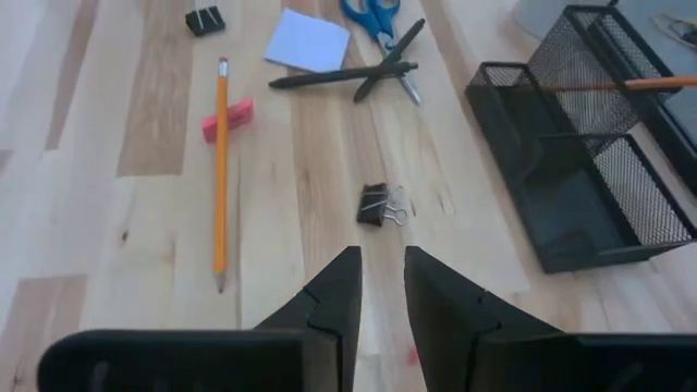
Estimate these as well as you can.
| lens-to-point (542, 62) distance | 13 inches. |
| Distance (point (115, 264), point (227, 25)) | 10 inches. |
| closest to lens, point (621, 274) or point (365, 351) | Point (365, 351). |
| point (109, 21) distance to camera | 13 inches. |
